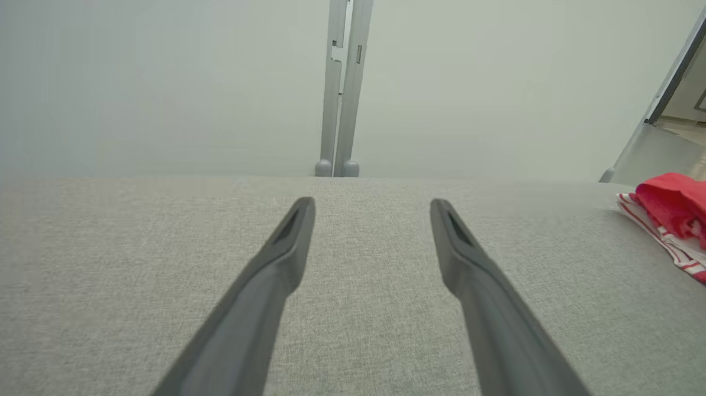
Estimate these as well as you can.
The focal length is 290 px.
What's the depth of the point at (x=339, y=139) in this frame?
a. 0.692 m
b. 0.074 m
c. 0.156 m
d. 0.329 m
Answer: a.
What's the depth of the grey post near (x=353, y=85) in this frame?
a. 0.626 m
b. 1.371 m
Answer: a.
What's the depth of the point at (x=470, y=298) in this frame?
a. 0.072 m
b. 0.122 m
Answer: a.
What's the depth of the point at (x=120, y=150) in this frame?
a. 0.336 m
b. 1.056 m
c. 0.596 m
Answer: c.
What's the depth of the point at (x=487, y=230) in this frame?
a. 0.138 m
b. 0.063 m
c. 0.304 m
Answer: c.
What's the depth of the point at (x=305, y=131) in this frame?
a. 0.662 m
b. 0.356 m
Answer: a.
